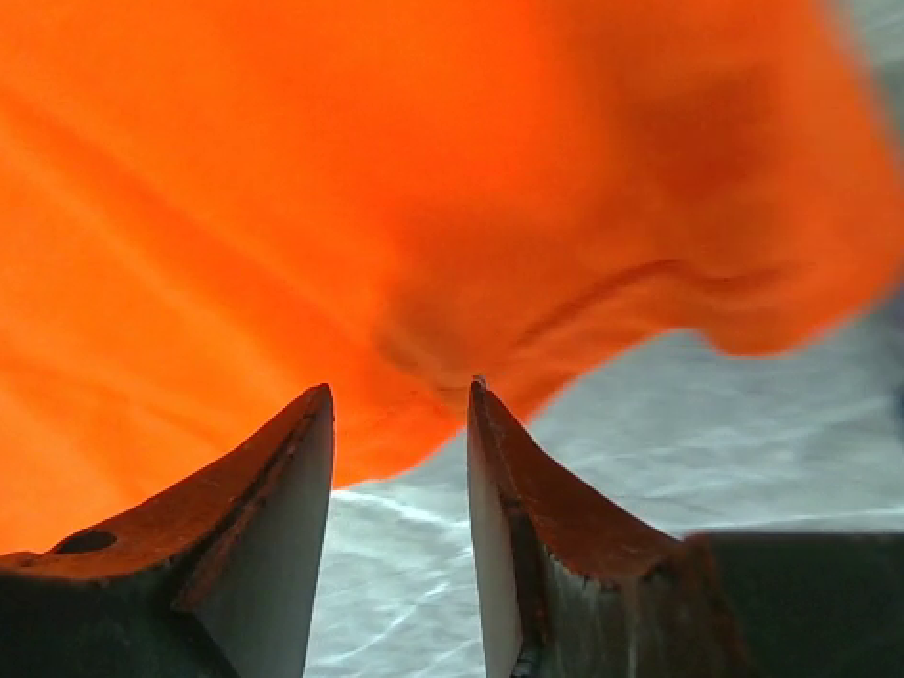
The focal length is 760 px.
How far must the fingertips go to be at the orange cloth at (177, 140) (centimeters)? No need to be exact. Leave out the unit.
6
